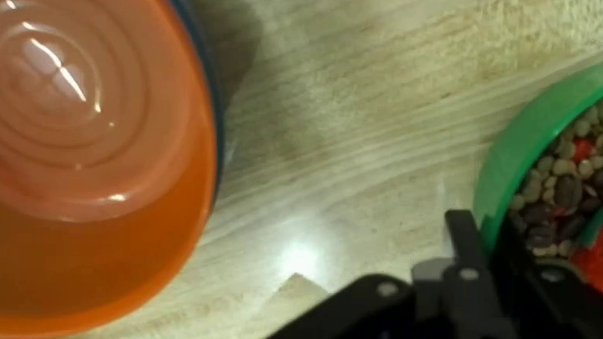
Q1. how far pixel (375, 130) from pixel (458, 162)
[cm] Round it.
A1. 3 centimetres

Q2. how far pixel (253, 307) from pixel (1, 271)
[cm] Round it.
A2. 8 centimetres

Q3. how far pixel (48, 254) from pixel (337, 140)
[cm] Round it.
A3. 10 centimetres

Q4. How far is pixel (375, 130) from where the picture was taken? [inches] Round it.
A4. 7 inches

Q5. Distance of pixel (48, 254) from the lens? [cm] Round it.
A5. 19 centimetres

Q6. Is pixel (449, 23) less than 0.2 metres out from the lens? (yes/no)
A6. yes

